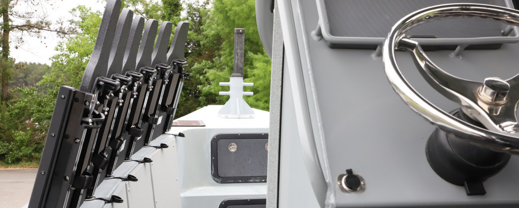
### Now determine: the spot at (432, 40) or the black strap at pixel (107, 200), which is farther from the camera?
the black strap at pixel (107, 200)

### Give the 3D distance separating the black strap at pixel (107, 200) and the black round fitting at pixel (462, 157). Give it in cm.
127.4 cm

### So which is further, the black round fitting or the spot at (302, 39)?
the spot at (302, 39)

### Quick sanity check: the spot at (357, 103) more than 200 cm out from the camera?
no

### Depth to the spot at (494, 66), please. Give it in cm.
106.8 cm

